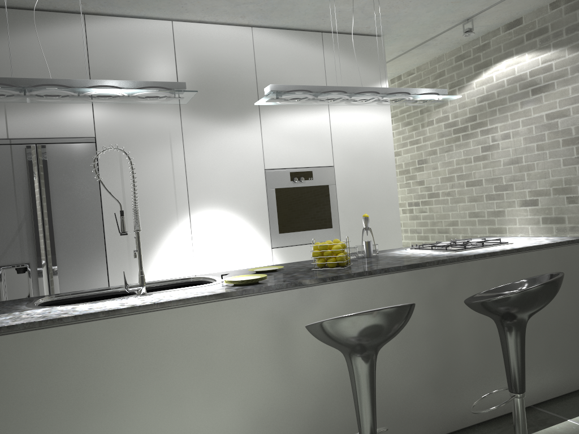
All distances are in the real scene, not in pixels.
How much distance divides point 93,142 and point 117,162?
23cm

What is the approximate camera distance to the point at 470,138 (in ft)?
18.1

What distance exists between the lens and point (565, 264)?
3.20m

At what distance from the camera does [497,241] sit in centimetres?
362

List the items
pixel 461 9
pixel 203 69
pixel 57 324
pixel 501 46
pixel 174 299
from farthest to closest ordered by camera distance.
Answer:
pixel 501 46 → pixel 461 9 → pixel 203 69 → pixel 174 299 → pixel 57 324

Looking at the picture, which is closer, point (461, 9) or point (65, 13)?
point (65, 13)

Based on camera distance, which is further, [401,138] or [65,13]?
[401,138]

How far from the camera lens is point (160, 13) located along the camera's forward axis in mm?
4018

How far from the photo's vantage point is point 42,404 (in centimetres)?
196

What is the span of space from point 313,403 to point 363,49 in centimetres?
358

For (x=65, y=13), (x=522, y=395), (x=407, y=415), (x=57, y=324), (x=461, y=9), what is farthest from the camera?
(x=461, y=9)

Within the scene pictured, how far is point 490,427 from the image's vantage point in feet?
9.33

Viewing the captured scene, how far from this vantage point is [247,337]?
7.60 feet

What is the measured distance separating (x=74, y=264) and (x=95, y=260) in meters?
0.15

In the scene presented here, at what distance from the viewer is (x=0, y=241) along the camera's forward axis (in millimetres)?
3540

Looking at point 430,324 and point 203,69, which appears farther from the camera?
point 203,69

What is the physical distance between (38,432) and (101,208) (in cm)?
226

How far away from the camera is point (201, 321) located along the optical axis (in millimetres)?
2230

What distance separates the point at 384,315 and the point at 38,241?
2.80 metres

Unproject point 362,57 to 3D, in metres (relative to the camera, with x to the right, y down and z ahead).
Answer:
(0.71, -1.55, 4.88)

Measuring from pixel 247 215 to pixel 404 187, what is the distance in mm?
3015

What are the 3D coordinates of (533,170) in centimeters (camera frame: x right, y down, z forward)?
(235, -45, 483)

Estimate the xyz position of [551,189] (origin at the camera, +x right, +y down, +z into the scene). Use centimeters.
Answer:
(244, -26, 467)
